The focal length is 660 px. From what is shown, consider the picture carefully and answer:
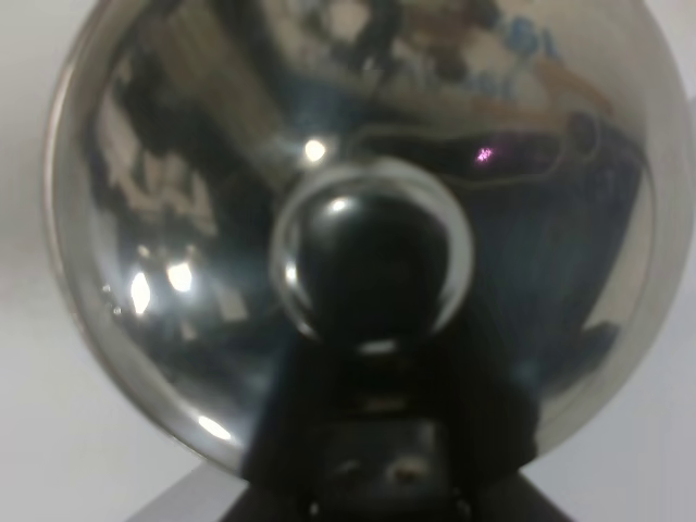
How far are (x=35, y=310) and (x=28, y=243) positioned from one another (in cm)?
4.2

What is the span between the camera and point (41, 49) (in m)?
0.181

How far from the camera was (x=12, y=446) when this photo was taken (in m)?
0.324

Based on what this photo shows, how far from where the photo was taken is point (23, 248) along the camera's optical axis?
0.238 m

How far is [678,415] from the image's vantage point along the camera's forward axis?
30.3cm

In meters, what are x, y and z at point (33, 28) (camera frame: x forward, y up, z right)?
(0.176, 0.062, -0.084)

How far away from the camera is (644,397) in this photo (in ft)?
1.026

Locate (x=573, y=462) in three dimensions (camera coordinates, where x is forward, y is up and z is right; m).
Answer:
(0.325, -0.097, 0.108)

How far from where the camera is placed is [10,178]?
0.212 m

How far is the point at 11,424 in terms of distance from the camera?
0.314 meters

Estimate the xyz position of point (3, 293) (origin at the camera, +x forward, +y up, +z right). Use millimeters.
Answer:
(254, -12, -132)

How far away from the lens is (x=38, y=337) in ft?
0.927

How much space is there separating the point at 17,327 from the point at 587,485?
0.264 meters

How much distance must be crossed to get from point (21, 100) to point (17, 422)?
183mm

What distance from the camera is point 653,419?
0.308 m
